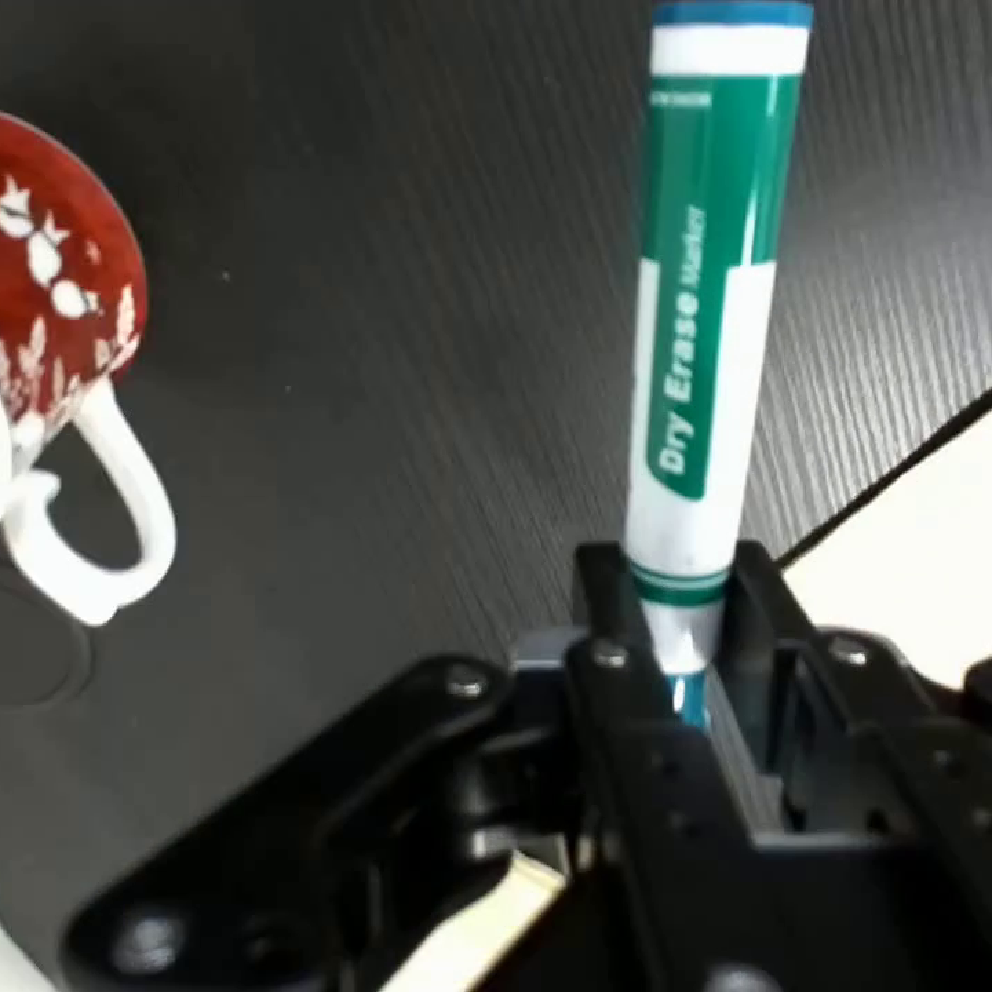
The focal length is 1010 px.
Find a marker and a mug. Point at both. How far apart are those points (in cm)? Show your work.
Marker: pixel (707, 302), depth ≈ 13.0 cm
Mug: pixel (6, 248), depth ≈ 21.9 cm
Gap across the image ≈ 13.5 cm
Depth gap = 21.9 - 13.0 = 8.9 cm
Total distance = sqrt(gap across the image^2 + depth gap^2) = sqrt(13.5^2 + 8.9^2) = 16.2 cm
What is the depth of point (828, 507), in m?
0.307
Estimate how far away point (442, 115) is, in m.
0.252
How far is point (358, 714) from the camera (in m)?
0.114
